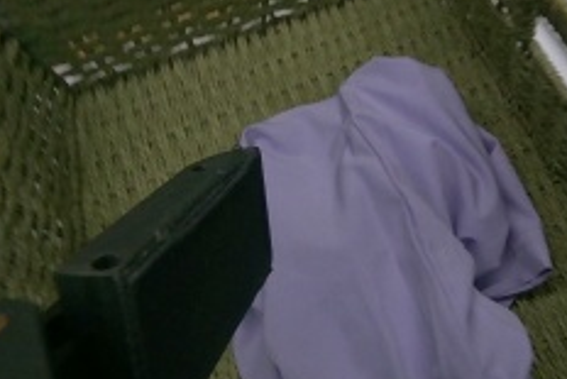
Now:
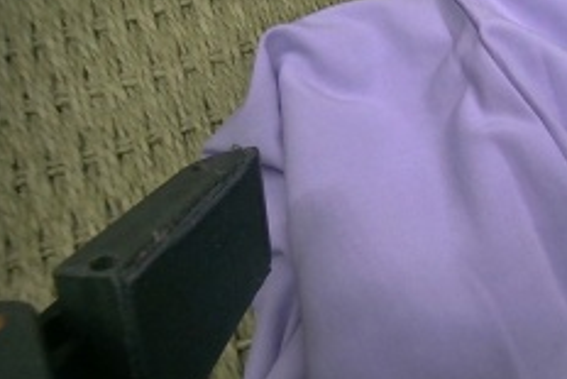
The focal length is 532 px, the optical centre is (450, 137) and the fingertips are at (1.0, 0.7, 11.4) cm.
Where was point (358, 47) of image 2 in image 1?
[295, 132]
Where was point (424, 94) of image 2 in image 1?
[328, 152]
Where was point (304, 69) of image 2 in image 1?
[266, 146]
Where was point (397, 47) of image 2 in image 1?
[316, 129]
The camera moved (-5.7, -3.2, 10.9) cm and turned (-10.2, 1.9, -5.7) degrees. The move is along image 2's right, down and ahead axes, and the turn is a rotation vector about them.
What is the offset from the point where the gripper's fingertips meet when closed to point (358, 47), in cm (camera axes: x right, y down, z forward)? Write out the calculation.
In image 1: (295, 132)
Lens distortion: small
With the camera's turn undone = (295, 132) rotated by (10.2, -1.9, 5.7) degrees = (278, 19)
Disparity in x = 278 - 358 = -80 px
Pixels from centre = 278 - 450 = -172 px
Depth = (focal length * move right - pixels from centre * move ahead) / disparity = (532 * (-5.7) - (-172) * 10.9) / (-80) = (-3032.4 - (-1874.8)) / (-80) = -1157.6 / (-80) = 14.5 cm
Right of the camera = (x - centre x) * depth / focal length = (358 - 450) * 14.5 / 532 = -2.5 cm
Down from the camera = (y - centre y) * depth / focal length = (47 - 137) * 14.5 / 532 = -2.5 cm
Offset = (right, down, depth) - fingertips = (-2.5, -2.5, 14.5) - (1.0, 0.7, 11.4) = (-3.5, -3.2, 3.1) cm
Would the fingertips close on that exact spot? no
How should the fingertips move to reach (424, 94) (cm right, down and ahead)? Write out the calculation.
In image 1: (328, 152)
Lens distortion: small
With the camera's turn undone = (328, 152) rotated by (10.2, -1.9, 5.7) degrees = (311, 43)
Disparity in x = 311 - 424 = -113 px
Pixels from centre = 311 - 450 = -139 px
Depth = (focal length * move right - pixels from centre * move ahead) / disparity = (532 * (-5.7) - (-139) * 10.9) / (-113) = (-3032.4 - (-1515.1)) / (-113) = -1517.3 / (-113) = 13.4 cm
Right of the camera = (x - centre x) * depth / focal length = (424 - 450) * 13.4 / 532 = -0.7 cm
Down from the camera = (y - centre y) * depth / focal length = (94 - 137) * 13.4 / 532 = -1.1 cm
Offset = (right, down, depth) - fingertips = (-0.7, -1.1, 13.4) - (1.0, 0.7, 11.4) = (-1.7, -1.8, 2.0) cm
Would the fingertips close on that exact spot? no
